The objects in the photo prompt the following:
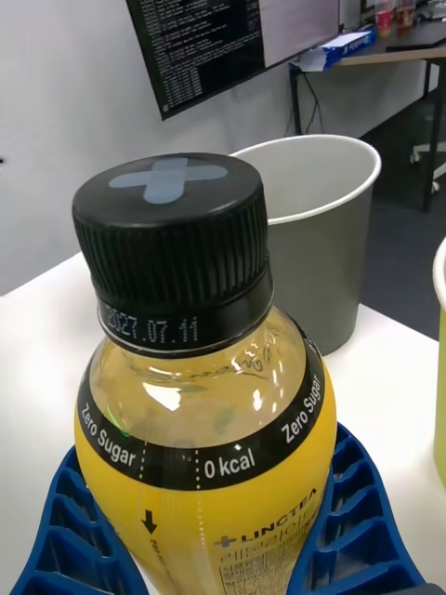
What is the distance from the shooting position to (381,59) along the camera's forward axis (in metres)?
1.57

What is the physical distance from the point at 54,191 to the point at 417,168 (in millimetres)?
2024

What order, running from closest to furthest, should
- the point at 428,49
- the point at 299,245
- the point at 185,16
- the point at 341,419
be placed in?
the point at 299,245, the point at 341,419, the point at 185,16, the point at 428,49

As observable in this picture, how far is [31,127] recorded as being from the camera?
1385 millimetres

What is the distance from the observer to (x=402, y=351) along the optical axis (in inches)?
18.06

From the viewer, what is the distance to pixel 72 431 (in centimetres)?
49.5

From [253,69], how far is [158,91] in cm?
46.9

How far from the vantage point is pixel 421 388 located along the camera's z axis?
16.39 inches

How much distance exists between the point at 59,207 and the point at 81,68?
551 mm

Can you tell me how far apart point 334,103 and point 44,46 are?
1.72 meters

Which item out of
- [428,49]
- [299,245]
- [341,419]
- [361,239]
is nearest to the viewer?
[299,245]

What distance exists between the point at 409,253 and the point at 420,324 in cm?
44.5

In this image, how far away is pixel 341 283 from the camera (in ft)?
1.33

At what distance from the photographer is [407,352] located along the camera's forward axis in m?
0.46

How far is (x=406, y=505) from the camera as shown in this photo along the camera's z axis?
33.5 centimetres

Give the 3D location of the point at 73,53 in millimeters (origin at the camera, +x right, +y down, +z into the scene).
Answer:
(-550, -933, 1364)

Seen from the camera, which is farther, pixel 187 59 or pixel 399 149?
pixel 399 149

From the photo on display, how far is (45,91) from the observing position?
1.36 meters

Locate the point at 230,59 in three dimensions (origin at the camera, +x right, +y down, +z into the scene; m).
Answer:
(0.046, -0.960, 1.444)

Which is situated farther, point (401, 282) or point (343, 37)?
point (343, 37)

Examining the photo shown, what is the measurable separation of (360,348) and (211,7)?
1.42 m

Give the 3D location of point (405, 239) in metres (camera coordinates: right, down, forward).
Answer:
(0.893, -0.293, 1.742)

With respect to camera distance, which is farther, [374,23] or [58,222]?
[374,23]
